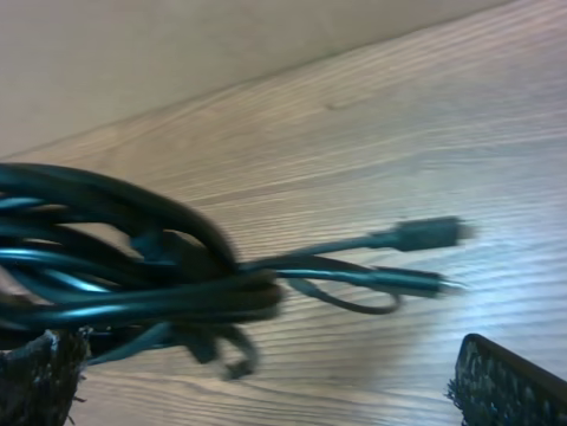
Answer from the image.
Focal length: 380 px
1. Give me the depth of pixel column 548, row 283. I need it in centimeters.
approx. 31.1 cm
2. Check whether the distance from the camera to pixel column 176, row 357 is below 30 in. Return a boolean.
true
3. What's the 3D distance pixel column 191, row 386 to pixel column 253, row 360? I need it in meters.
approx. 0.080 m
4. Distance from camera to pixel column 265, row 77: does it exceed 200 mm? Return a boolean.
true
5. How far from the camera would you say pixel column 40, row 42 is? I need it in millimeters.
approx. 460 mm
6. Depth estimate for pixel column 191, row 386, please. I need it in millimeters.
approx. 415 mm
